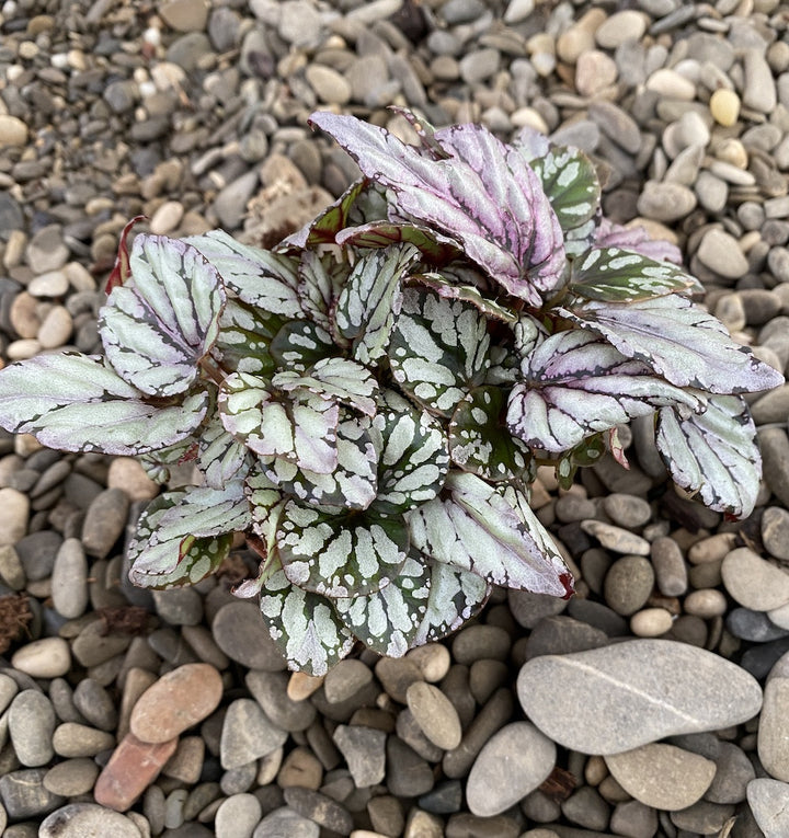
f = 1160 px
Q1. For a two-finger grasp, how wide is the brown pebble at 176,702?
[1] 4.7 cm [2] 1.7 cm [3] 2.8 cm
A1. [3] 2.8 cm

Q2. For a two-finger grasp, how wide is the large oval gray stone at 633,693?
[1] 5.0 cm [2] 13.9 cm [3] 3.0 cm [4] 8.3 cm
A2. [1] 5.0 cm

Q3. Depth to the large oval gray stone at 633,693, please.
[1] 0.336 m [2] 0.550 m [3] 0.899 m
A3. [2] 0.550 m

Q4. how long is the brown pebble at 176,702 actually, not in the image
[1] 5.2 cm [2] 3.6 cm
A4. [1] 5.2 cm

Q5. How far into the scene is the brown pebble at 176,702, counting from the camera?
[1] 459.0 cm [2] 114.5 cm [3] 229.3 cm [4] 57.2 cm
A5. [4] 57.2 cm

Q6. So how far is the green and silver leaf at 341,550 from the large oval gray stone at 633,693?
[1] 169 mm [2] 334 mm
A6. [1] 169 mm

